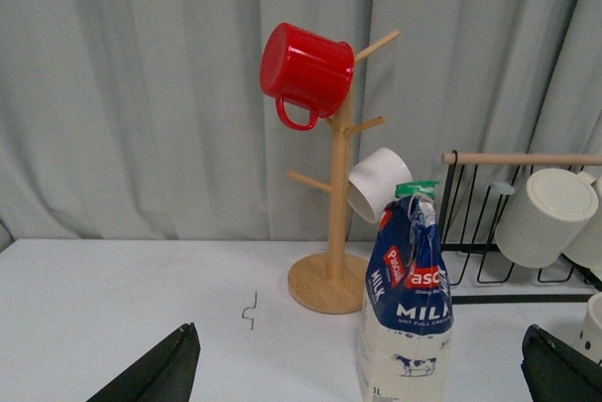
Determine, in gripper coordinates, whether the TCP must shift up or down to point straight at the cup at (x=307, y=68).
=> Move the gripper up.
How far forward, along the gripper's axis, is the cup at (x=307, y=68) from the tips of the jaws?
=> The cup at (x=307, y=68): 0.313 meters.
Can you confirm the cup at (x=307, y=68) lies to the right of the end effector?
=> No.
